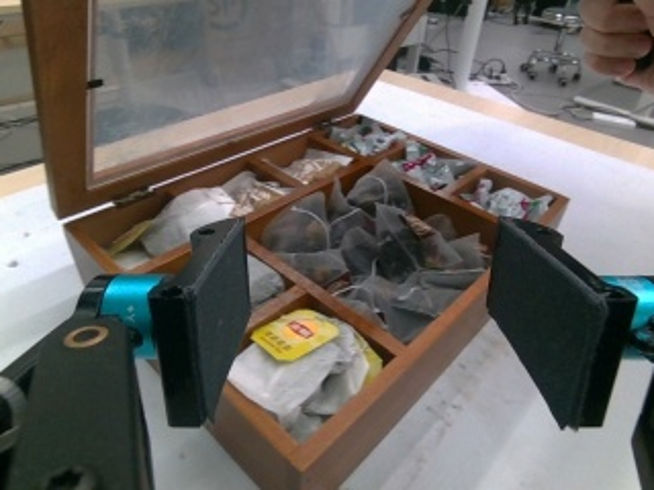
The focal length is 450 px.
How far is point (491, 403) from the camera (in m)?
0.23
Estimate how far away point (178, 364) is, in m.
0.08
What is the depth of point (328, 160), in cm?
33.5
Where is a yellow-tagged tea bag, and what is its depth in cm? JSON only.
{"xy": [295, 337], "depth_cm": 19.2}
